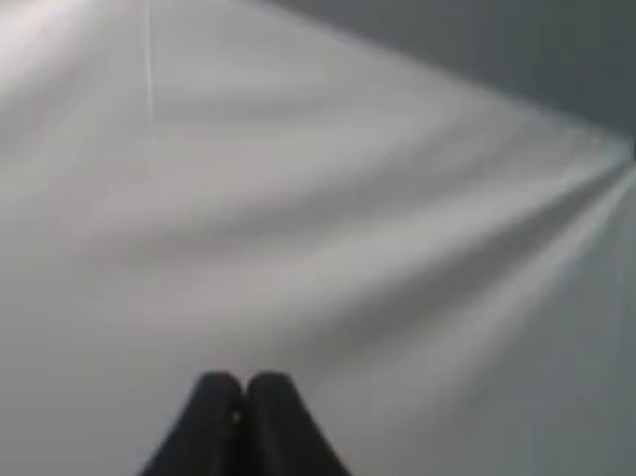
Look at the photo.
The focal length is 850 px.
The estimated depth of the grey sheet at 35,175 from the camera is 617 mm.
Relative to the camera, the spot at pixel 278,179 sits at a depth of 696 mm.
The spot at pixel 631,19 has a depth from the camera of 826 mm.
From the viewpoint of this photo, the spot at pixel 118,267 is 628 mm away.
Along the camera's viewing axis, the spot at pixel 234,187 is 680 mm out.
Going straight from the spot at pixel 598,321 to the spot at pixel 234,187 covers 349 mm.
